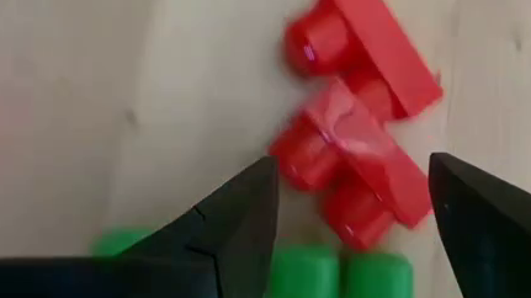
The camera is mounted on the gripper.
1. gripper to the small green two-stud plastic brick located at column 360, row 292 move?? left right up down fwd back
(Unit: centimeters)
0.7cm right, 5.8cm down and 1.3cm forward to get there.
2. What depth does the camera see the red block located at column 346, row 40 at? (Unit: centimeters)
Maybe 15.1cm.
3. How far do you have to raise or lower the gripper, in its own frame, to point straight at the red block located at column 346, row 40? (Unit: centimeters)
2.5cm up.
